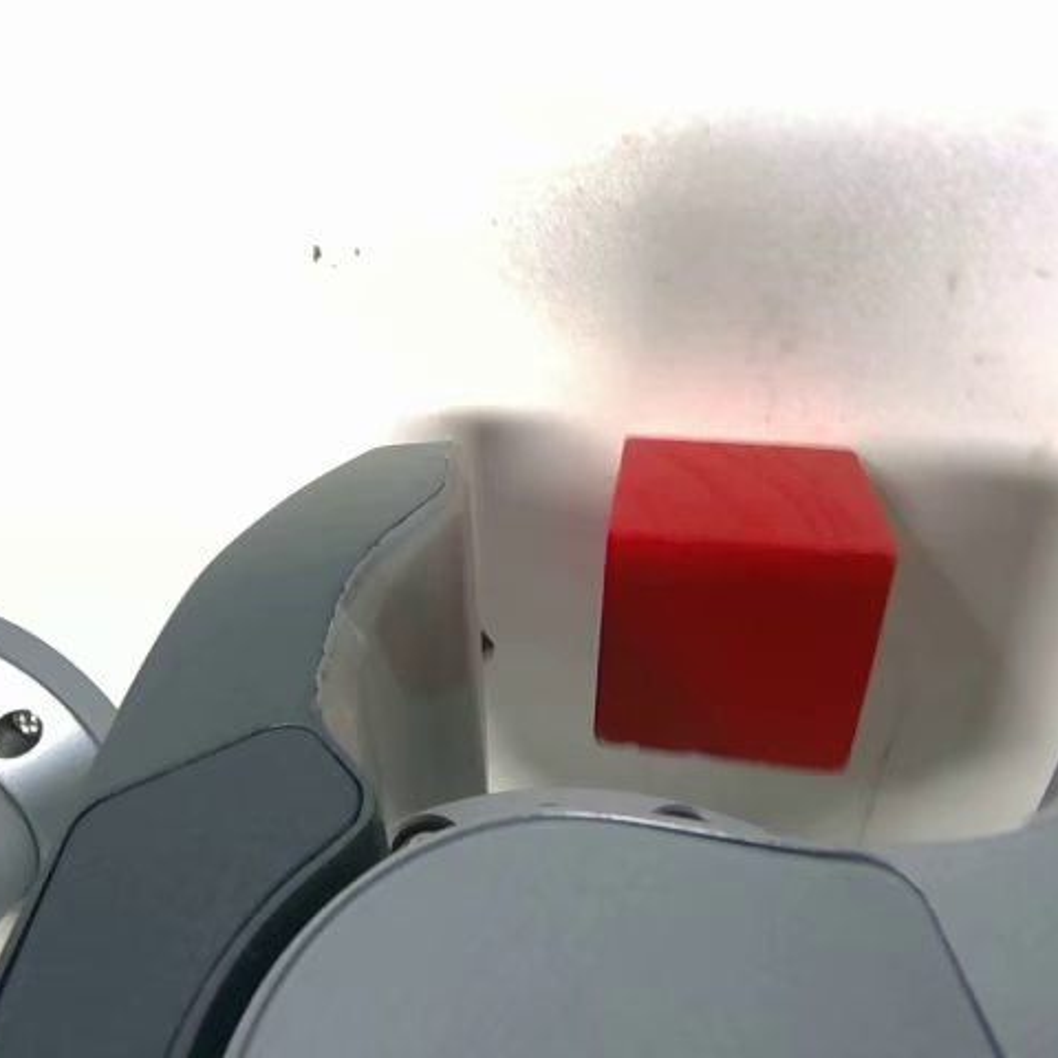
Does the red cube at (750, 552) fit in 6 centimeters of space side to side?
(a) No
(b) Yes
b
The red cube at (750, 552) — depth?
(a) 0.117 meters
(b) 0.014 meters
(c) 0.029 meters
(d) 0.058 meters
a
